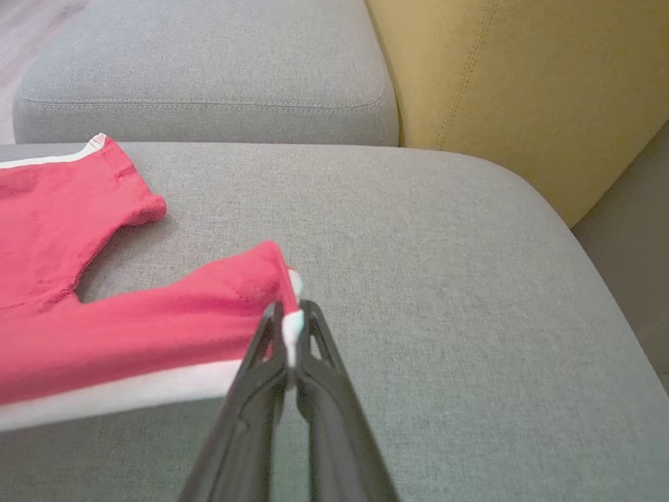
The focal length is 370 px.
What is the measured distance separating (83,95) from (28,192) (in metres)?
0.272

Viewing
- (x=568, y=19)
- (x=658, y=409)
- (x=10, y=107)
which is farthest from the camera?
(x=10, y=107)

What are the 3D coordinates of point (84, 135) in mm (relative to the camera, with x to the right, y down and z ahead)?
(-341, -159, 482)

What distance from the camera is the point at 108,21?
22.37 inches

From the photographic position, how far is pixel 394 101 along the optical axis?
0.579 metres

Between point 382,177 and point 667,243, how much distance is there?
1.405 feet

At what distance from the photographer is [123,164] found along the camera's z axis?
30.6cm

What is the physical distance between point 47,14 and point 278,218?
76.11 inches

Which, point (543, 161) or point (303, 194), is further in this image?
point (543, 161)

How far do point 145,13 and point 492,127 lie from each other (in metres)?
0.550

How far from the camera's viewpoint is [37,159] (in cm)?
29.5

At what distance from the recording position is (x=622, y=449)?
0.223m

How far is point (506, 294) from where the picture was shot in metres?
0.284

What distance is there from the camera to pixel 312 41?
23.15 inches

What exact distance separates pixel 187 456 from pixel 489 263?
0.252 meters

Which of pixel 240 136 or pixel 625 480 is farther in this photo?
pixel 240 136

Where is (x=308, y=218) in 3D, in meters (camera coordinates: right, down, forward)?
(-0.022, -0.026, 0.304)

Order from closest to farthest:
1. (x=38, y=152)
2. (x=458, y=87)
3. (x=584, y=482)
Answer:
(x=584, y=482)
(x=38, y=152)
(x=458, y=87)

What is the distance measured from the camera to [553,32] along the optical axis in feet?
1.381

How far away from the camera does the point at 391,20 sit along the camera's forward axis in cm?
66.4

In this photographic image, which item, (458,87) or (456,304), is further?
(458,87)

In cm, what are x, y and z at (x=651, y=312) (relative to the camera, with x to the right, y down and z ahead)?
(43.3, 8.6, 54.6)

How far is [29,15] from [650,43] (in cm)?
208.0
